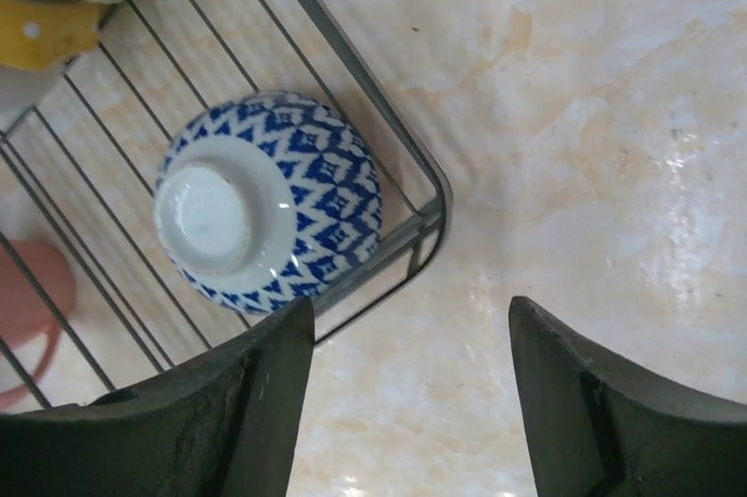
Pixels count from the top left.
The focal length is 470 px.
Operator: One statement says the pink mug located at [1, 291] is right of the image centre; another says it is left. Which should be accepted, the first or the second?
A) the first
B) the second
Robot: B
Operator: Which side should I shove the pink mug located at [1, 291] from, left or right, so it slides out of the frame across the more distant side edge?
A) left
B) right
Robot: A
